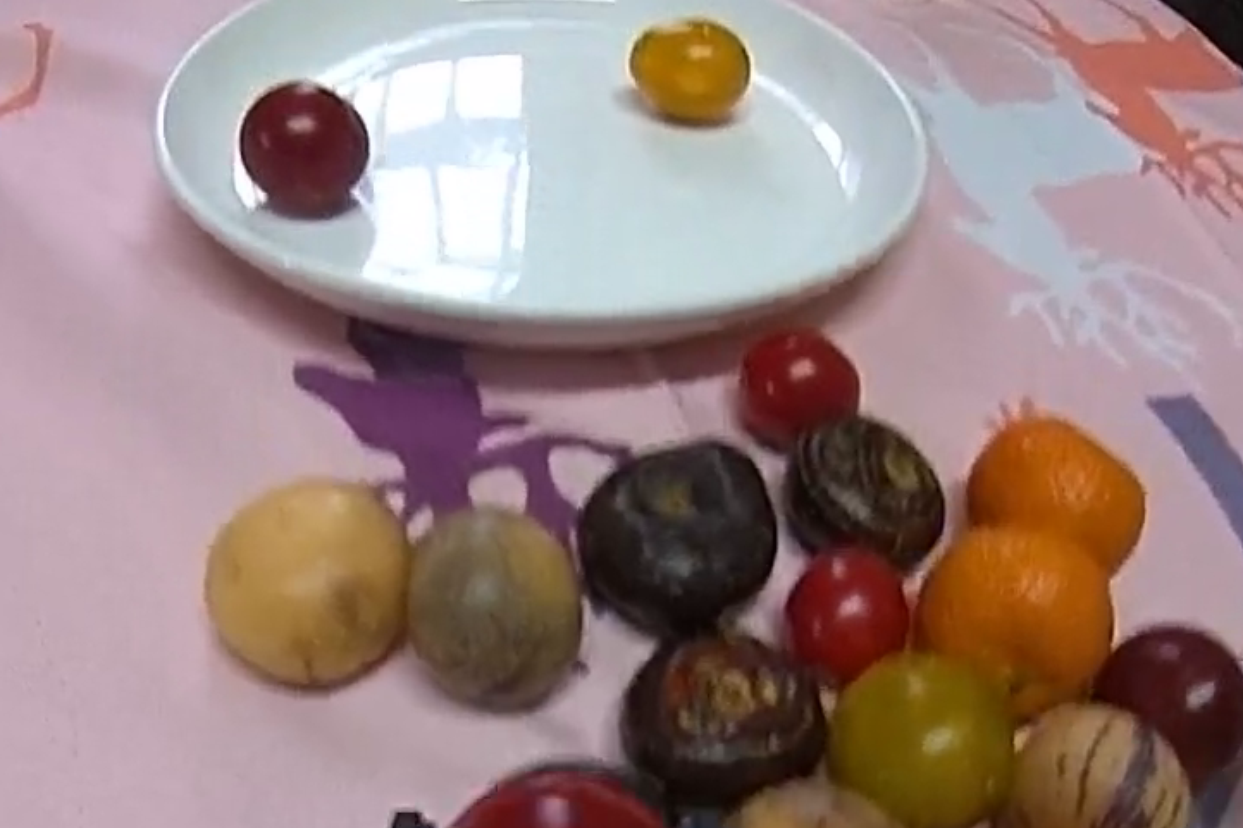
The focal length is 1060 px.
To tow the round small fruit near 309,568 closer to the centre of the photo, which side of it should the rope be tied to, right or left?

Right

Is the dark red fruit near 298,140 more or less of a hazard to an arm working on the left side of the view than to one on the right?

More

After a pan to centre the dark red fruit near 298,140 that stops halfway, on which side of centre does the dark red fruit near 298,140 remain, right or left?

Left

